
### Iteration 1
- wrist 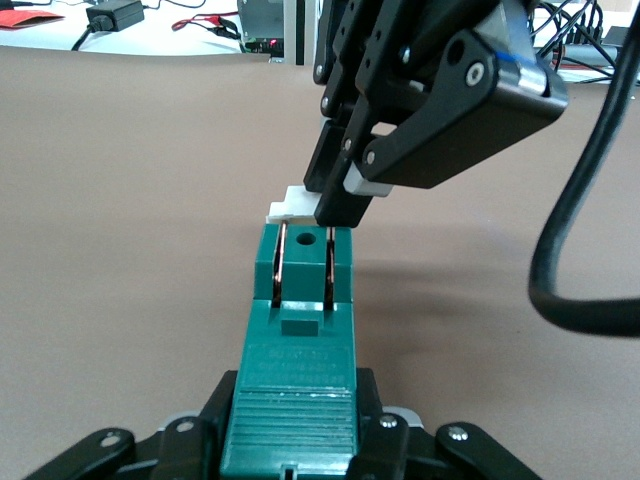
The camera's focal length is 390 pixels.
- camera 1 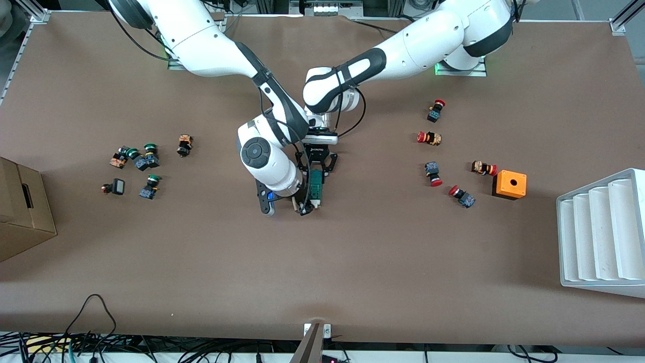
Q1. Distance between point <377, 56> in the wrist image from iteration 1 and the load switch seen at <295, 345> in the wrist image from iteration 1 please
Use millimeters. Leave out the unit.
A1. 104


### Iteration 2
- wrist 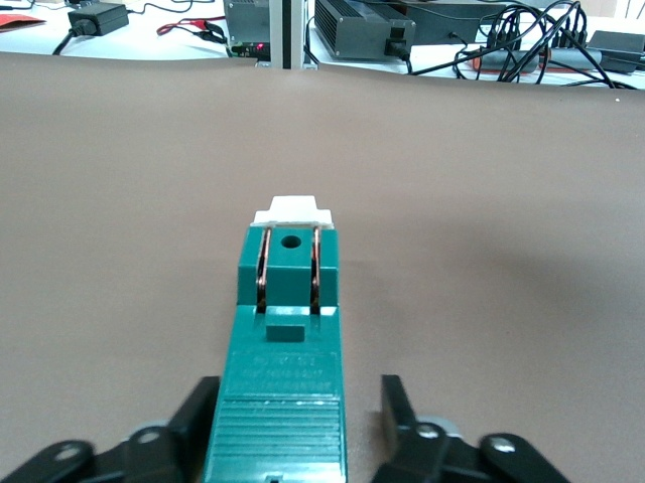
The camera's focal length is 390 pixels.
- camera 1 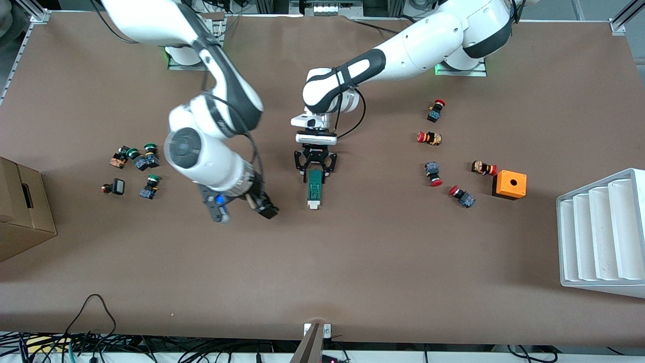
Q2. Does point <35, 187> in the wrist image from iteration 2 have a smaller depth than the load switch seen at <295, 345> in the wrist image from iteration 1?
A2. no

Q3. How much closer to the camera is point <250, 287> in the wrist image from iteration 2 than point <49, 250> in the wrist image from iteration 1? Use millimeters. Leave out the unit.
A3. 65

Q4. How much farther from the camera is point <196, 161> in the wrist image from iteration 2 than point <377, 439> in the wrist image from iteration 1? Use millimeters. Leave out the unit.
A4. 202

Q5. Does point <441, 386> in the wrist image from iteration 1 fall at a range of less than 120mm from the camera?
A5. no

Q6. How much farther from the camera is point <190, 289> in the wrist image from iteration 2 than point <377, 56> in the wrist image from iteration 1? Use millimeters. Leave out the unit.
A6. 78

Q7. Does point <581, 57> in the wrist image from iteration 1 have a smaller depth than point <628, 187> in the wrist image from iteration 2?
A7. no

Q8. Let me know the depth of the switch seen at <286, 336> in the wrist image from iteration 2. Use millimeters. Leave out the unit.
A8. 145

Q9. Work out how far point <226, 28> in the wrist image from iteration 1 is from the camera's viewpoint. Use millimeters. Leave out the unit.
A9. 588

